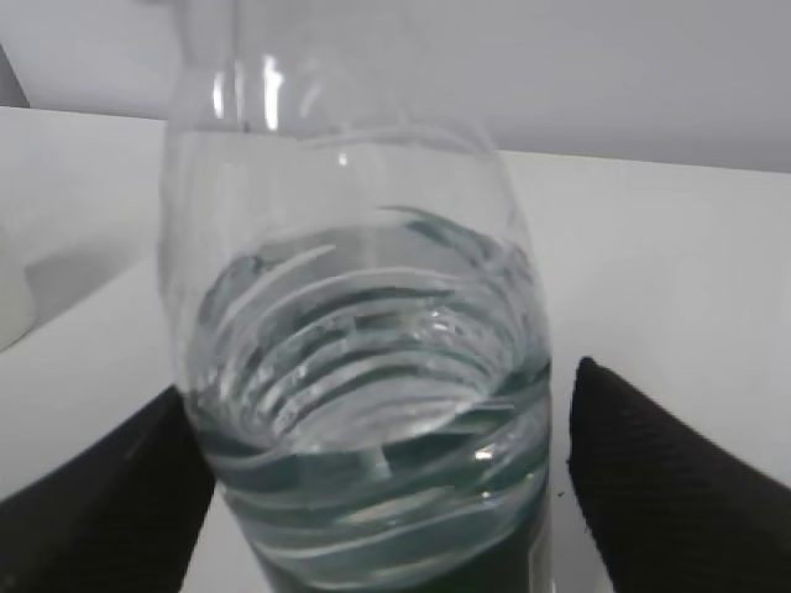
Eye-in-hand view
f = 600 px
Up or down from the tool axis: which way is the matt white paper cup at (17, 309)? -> Down
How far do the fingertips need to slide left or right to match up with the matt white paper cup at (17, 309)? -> Left by 18.0 cm
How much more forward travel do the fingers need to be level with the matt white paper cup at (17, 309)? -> 17.1 cm
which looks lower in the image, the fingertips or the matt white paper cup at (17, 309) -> The fingertips
